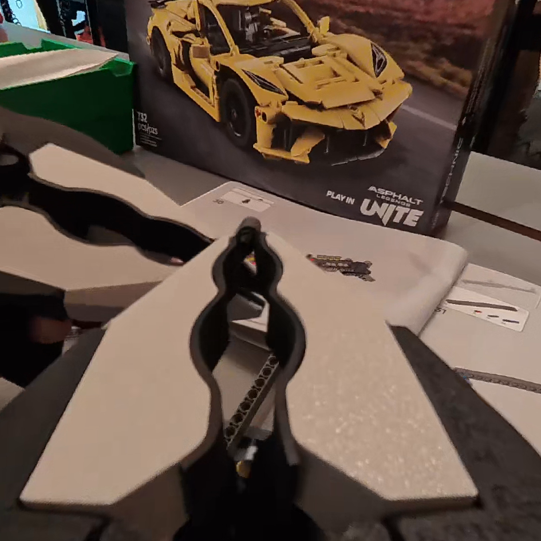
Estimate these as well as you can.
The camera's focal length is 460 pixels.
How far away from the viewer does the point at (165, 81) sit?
around 20.5 in

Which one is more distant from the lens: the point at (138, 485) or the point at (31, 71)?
the point at (31, 71)

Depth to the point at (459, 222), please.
around 18.4 in

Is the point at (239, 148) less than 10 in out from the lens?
no

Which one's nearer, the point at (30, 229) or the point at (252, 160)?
the point at (30, 229)

